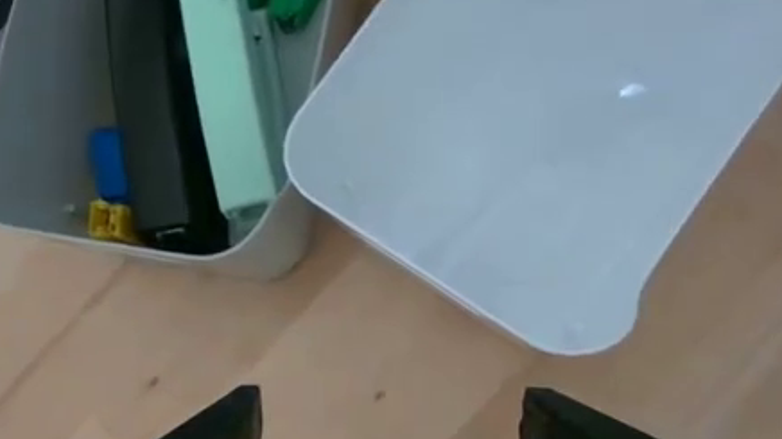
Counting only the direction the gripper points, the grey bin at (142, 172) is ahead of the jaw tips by 176 mm.
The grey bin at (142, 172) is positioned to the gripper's left.
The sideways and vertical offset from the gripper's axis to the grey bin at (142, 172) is 99 mm to the left and 21 mm up.
